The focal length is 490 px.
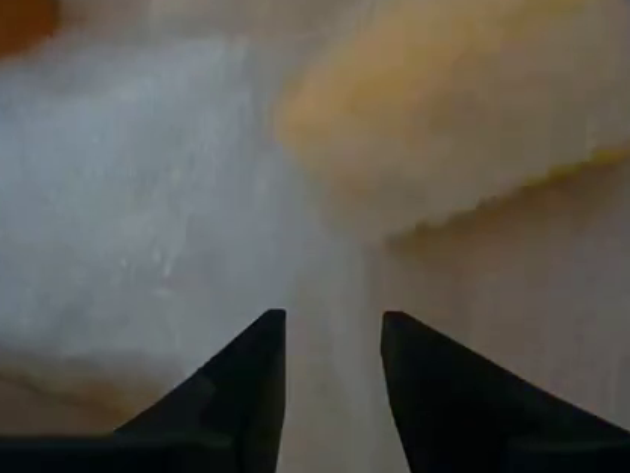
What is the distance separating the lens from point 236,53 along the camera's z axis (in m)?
0.269

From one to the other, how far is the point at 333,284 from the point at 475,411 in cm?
16.4

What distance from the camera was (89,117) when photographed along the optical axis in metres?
0.303

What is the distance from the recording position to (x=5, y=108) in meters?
0.337

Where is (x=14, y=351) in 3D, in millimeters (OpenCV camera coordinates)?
(-176, 67, 273)

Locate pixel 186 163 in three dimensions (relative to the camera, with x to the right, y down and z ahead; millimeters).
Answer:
(-71, -40, 266)

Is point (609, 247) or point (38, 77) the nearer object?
point (609, 247)

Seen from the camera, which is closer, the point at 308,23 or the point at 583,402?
the point at 583,402

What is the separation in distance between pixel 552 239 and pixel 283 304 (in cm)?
12.0

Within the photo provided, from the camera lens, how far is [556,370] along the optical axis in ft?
0.627

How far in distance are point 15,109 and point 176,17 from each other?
138 millimetres

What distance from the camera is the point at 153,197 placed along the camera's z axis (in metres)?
0.271

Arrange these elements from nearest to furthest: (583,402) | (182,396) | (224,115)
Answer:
(182,396), (583,402), (224,115)

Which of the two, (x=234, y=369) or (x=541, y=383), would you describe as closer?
(x=234, y=369)

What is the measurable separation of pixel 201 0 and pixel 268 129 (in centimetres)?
10.8

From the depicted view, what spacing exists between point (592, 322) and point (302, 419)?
0.126 meters

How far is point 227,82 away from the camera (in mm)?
264

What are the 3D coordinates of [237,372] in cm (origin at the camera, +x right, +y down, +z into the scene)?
(-1.2, 2.0, 7.3)

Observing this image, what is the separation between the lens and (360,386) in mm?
215

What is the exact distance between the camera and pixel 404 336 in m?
0.091

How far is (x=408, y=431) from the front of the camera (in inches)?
3.49

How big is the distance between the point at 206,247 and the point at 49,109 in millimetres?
167

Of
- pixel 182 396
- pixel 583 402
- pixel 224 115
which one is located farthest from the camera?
pixel 224 115
